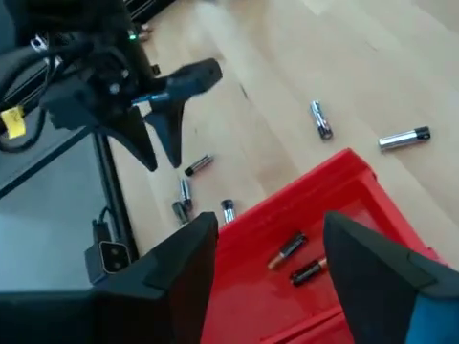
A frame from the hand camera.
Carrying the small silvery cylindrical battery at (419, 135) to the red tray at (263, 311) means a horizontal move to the left in the frame.
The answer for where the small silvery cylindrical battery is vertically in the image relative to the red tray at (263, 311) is up.
